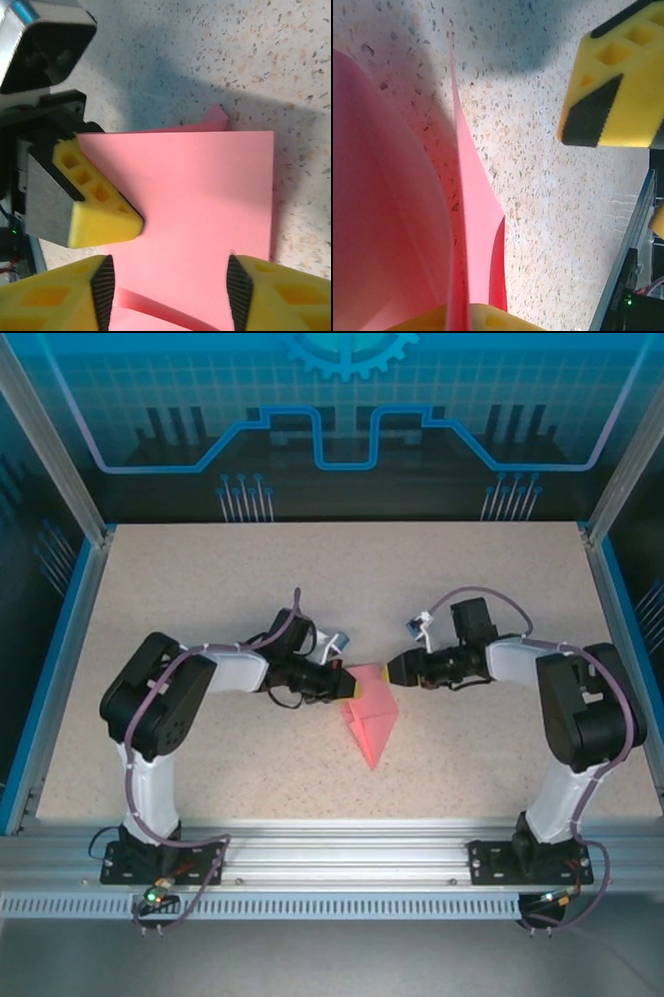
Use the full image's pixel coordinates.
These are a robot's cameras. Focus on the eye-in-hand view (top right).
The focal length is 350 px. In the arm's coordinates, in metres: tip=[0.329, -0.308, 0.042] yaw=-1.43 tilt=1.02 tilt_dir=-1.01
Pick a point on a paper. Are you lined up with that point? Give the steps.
Paper: at (355, 215)
Spot straight below the gripper: (393, 299)
Error right in the picture ≈ -0.013 m
Error up in the picture ≈ 0.028 m
Picture right, in the arm's axes = (cos(yaw), sin(yaw)) = (cos(-1.43), sin(-1.43)) = (0.140, -0.990)
Picture up, in the arm's axes = (-sin(yaw), cos(yaw)) = (0.990, 0.140)
Move = error right × picture right + error up × picture up = -0.013 × (0.140, -0.990) + 0.028 × (0.990, 0.140) = (0.026, 0.017) m
Target = tip + move = (0.329, -0.308) + (0.026, 0.017) = (0.355, -0.291) m
Distance to move = √(0.026² + 0.017²) = 0.031 m
Lined up (within 0.02 m)? 0.031 ≥ 0.02, so no
